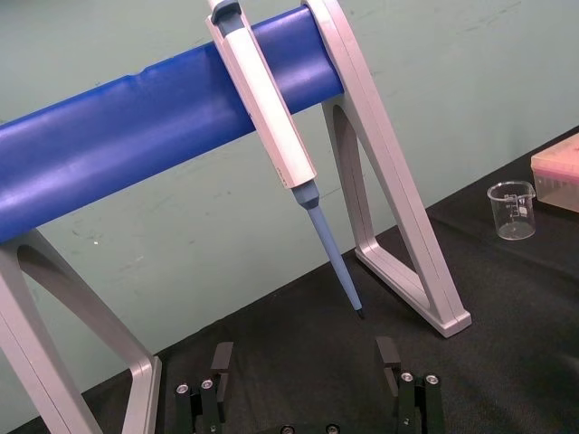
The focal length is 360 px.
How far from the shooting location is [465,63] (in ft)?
2.35

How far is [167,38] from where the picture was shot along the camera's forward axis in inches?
22.02

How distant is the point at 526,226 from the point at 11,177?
40.2 cm

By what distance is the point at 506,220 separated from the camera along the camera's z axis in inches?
12.63

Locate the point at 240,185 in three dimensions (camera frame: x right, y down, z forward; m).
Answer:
(-0.094, -0.057, 0.648)

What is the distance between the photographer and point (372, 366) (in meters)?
0.27

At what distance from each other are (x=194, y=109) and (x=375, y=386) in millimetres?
231

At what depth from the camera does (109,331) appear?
33.5 cm

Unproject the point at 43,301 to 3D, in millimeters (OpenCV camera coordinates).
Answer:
(-426, 145, 608)

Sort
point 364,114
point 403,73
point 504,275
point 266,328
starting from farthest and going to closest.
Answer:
point 403,73
point 266,328
point 504,275
point 364,114

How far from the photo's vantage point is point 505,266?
30.4 cm

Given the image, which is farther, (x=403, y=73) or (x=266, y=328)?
(x=403, y=73)

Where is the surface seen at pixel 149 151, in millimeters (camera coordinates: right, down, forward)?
(-97, -45, 242)

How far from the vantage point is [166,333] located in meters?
0.69

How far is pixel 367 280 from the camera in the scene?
1.186 feet

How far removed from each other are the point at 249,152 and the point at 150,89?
39.6cm

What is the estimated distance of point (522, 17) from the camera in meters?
0.72

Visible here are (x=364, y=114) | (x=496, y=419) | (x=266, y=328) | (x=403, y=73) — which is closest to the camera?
(x=496, y=419)

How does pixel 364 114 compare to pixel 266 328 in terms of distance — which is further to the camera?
pixel 266 328

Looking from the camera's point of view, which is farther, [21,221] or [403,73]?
[403,73]

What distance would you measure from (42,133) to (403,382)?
257mm

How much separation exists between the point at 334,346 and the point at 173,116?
0.728ft

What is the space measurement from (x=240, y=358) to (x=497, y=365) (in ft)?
0.71
